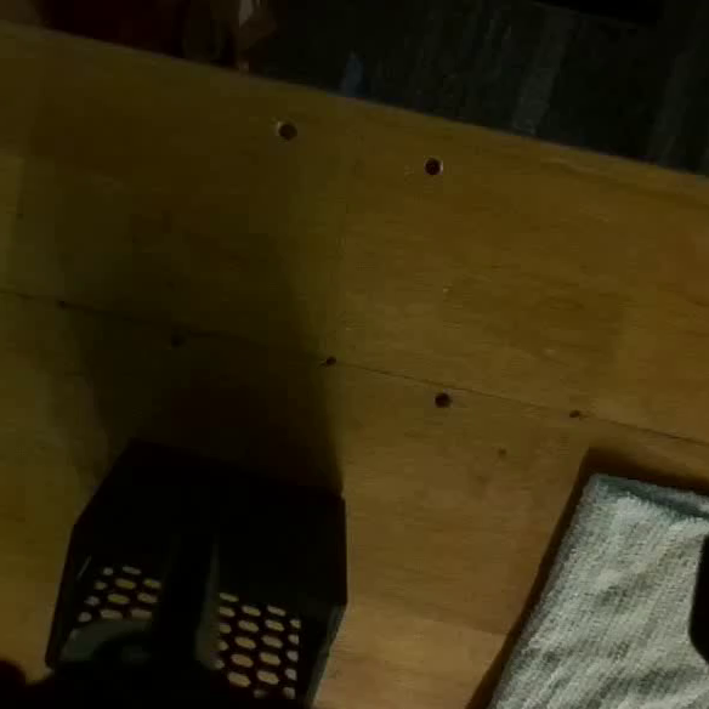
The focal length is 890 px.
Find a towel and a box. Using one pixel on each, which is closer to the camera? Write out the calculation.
Towel: pixel (603, 644), depth ~ 56.9 cm
Box: pixel (271, 523), depth ~ 48.7 cm
Compare the depths: 48.7 < 56.9
Closer to the camera: box
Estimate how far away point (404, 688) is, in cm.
59.4
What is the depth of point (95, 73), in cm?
47.0
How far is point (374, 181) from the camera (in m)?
0.480
